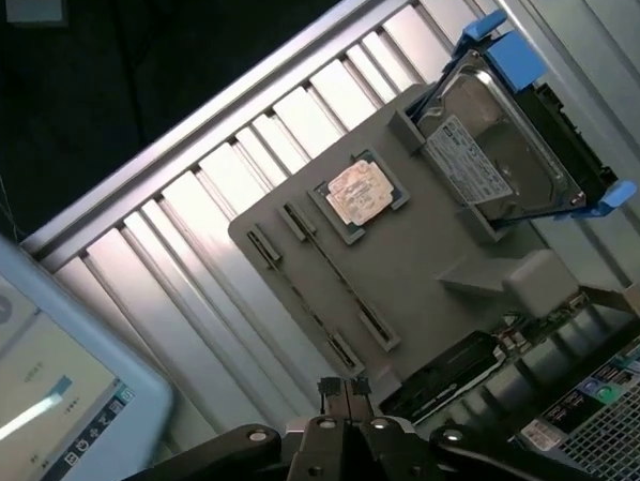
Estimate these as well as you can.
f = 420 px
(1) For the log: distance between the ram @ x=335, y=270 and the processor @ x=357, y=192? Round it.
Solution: 7cm
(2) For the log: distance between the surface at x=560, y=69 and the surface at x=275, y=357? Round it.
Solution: 35cm
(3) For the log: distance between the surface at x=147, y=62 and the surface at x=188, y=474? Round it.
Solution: 129cm
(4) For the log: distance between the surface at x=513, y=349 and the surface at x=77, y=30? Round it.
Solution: 137cm
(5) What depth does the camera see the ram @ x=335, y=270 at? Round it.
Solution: 34cm
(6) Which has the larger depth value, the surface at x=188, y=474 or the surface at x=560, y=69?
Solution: The surface at x=560, y=69
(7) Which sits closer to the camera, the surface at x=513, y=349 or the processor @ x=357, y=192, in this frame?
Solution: The surface at x=513, y=349
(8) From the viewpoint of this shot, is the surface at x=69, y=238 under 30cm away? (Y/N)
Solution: N
